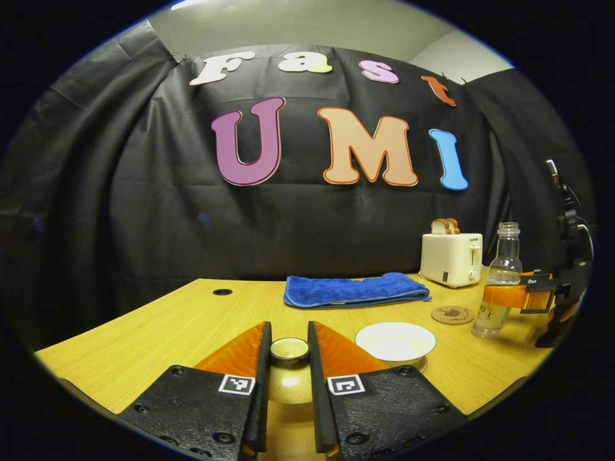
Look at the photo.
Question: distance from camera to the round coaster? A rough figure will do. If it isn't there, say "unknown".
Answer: Roughly 27 centimeters from the viewpoint.

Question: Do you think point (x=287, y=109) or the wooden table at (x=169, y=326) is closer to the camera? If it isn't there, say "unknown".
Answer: Should be the wooden table at (x=169, y=326).

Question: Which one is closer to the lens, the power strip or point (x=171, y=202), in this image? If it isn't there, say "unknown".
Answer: unknown

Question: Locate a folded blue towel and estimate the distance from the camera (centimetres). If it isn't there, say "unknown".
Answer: (x=355, y=289), 40 centimeters

